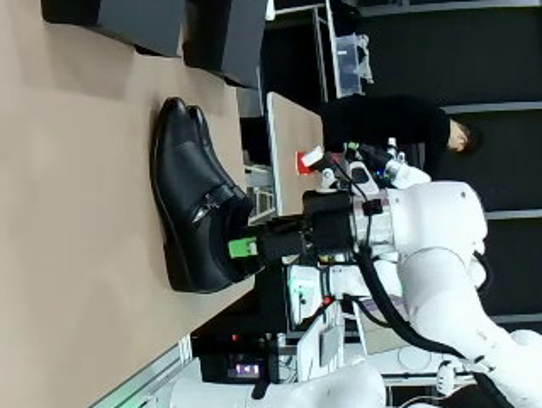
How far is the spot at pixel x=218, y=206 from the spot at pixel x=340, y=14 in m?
I get 3.51 m.
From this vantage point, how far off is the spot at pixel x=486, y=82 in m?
About 3.77 m from the camera.
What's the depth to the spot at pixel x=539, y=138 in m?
I'd estimate 3.69 m.
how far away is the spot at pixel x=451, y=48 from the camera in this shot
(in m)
About 3.81 m.
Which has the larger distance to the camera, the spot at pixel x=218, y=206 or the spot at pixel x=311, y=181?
The spot at pixel x=311, y=181 is the farther one.
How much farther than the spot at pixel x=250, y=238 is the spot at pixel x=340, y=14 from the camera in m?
About 3.19 m.
